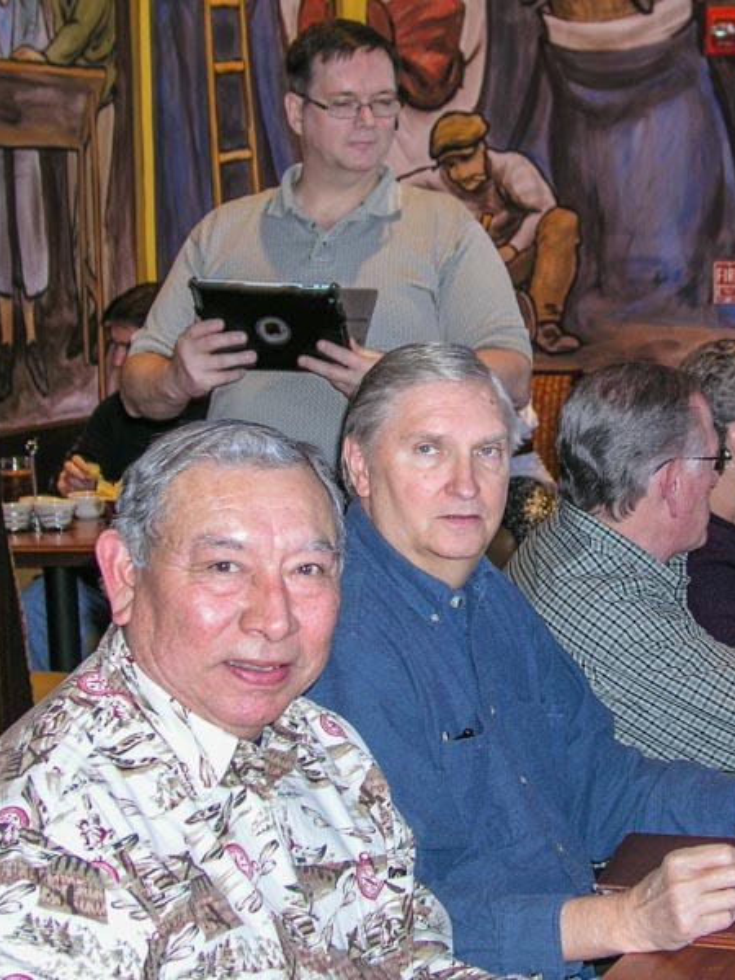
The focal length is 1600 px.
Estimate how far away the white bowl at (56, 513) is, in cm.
438.7
